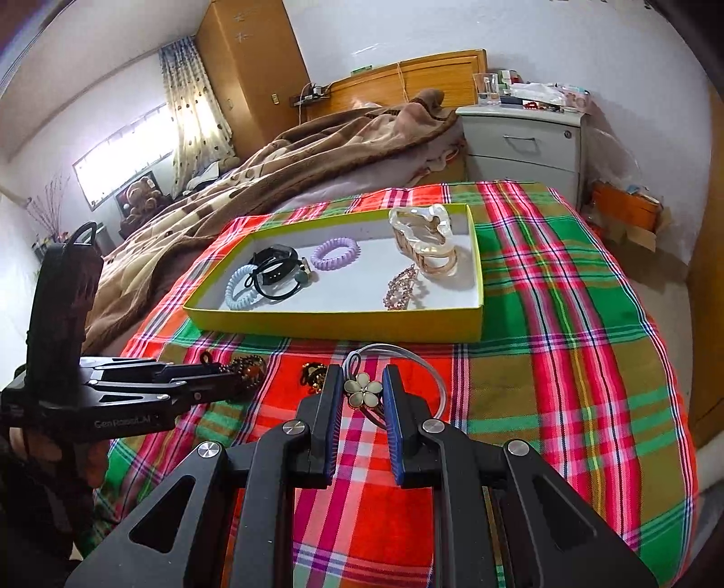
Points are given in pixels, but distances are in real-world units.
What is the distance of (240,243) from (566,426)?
379mm

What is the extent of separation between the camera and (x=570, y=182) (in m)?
0.57

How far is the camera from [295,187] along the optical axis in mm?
600

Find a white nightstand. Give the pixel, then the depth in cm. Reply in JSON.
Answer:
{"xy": [525, 145], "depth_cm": 60.8}

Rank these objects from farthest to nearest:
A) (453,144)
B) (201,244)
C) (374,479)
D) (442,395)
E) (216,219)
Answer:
1. (453,144)
2. (216,219)
3. (201,244)
4. (442,395)
5. (374,479)

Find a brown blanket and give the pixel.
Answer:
(317, 149)

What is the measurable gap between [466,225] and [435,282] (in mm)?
86

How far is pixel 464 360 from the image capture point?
0.17 m

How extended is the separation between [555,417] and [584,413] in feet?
0.07

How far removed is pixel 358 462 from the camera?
0.14 metres

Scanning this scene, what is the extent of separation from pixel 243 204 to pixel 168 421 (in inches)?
23.23

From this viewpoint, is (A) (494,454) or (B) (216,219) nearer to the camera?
(A) (494,454)

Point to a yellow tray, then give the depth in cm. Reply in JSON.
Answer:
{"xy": [335, 322], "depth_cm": 19.1}

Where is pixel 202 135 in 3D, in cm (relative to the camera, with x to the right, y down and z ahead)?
(-144.9, -155.0, 192.2)

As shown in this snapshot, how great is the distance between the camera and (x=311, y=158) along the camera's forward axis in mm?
650

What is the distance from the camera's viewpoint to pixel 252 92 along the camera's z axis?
1466mm

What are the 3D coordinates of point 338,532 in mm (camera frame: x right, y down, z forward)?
(-11, 117, 107)

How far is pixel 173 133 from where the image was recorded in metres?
1.70

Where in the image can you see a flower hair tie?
(363, 391)

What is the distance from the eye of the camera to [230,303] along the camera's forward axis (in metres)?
0.27

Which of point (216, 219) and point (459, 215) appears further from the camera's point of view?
point (216, 219)
